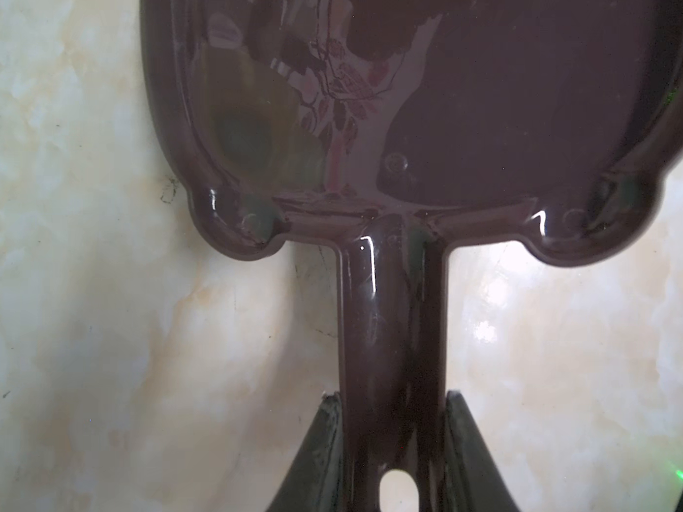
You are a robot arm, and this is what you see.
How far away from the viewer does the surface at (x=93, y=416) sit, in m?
Roughly 0.151 meters.
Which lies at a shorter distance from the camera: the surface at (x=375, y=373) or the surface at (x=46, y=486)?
The surface at (x=375, y=373).
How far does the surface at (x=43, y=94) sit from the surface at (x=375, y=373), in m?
Roughly 0.156 meters.
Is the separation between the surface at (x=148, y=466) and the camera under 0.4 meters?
Yes.
